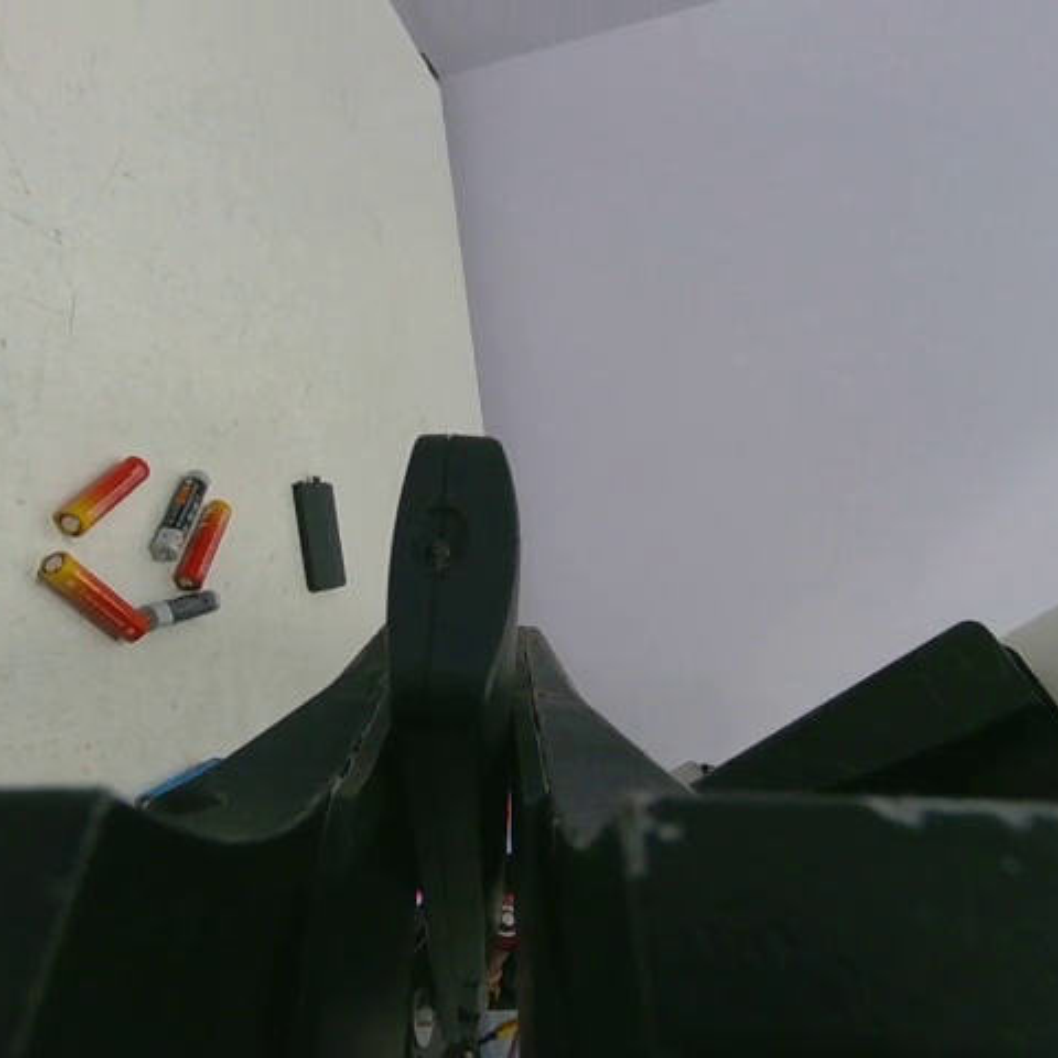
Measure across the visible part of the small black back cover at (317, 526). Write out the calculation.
True size ~ 5.7 cm
Edge pixels: (311, 479), (327, 588)
Size in pixels = sqrt((327 - 311)**2 + (588 - 479)**2) = 110 px
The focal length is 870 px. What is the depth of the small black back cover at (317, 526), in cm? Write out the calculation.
Distance from the camera = focal length * true size / size in pixels = 870 * 5.7 / 110 = 45.1 cm
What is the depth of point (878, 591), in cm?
77.8
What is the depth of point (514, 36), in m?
0.857
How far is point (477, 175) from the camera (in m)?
0.897
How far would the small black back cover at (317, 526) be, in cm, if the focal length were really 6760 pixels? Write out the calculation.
Distance from the camera = focal length * true size / size in pixels = 6760 * 5.7 / 110 = 350.3 cm
